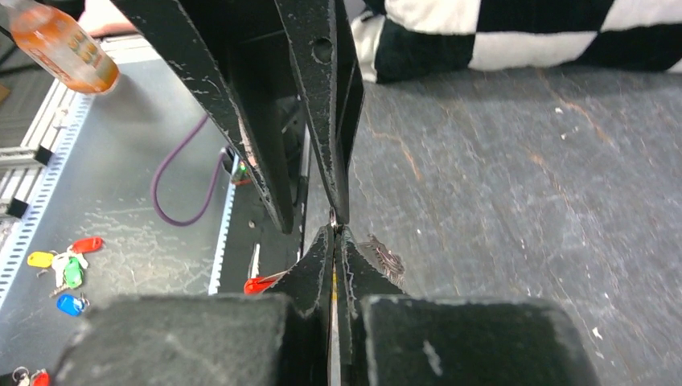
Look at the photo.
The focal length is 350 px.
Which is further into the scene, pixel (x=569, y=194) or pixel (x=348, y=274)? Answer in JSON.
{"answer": "pixel (x=569, y=194)"}
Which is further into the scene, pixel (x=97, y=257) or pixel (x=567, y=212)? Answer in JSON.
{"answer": "pixel (x=97, y=257)"}
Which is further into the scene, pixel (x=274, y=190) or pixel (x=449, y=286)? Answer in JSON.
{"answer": "pixel (x=449, y=286)"}
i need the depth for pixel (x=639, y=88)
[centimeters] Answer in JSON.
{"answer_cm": 51.2}
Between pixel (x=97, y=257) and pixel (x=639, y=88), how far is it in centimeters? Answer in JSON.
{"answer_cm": 86.0}
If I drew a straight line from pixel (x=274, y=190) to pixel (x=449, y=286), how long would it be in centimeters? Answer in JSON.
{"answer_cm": 34.3}
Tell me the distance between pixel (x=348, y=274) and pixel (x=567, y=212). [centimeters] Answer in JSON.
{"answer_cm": 46.5}
